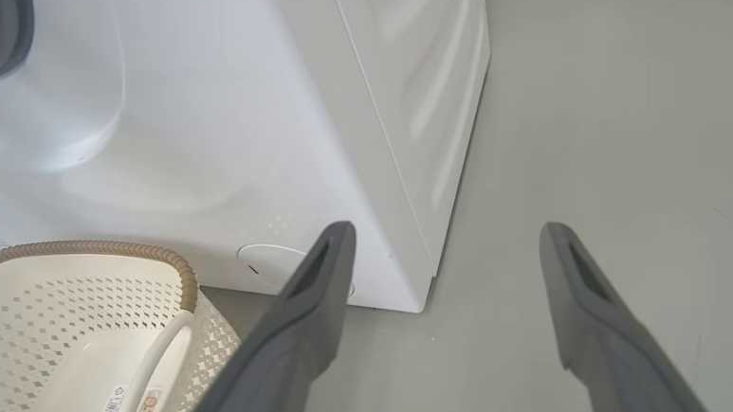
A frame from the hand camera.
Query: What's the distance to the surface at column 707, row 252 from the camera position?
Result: The camera is separated from the surface at column 707, row 252 by 37.4 cm.
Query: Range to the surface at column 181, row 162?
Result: The estimated depth of the surface at column 181, row 162 from the camera is 31.7 cm.
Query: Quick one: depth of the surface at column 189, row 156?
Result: From the viewpoint of this photo, the surface at column 189, row 156 is 30.8 cm away.
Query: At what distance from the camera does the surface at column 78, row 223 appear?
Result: Along the camera's viewing axis, the surface at column 78, row 223 is 46.6 cm out.
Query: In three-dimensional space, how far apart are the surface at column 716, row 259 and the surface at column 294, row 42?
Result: The segment joining the surface at column 716, row 259 and the surface at column 294, row 42 has a length of 39.3 cm.
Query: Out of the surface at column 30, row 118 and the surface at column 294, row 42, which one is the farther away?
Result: In terms of distance to the camera, between the surface at column 30, row 118 and the surface at column 294, row 42 the larger belongs to the surface at column 30, row 118.
